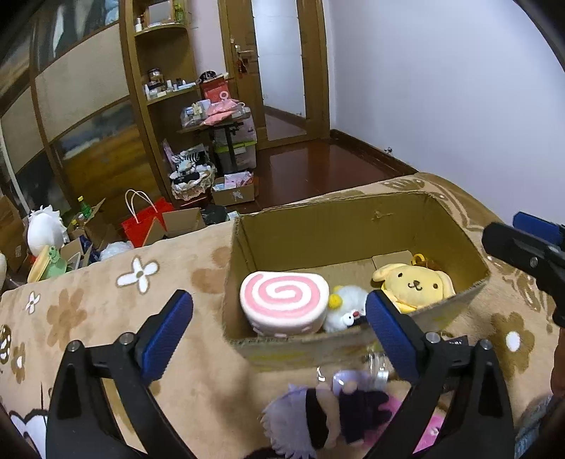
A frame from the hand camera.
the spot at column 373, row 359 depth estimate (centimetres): 19.1
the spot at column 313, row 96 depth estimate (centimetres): 170.8
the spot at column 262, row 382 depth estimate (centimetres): 19.1
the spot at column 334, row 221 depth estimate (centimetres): 24.8
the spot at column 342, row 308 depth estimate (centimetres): 20.2
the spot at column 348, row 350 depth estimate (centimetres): 16.4
